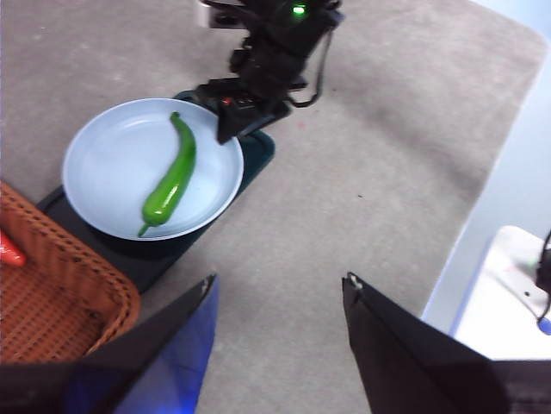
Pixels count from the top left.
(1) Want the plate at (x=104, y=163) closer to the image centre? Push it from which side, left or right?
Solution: left
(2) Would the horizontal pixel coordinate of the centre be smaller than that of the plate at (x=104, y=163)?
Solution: no
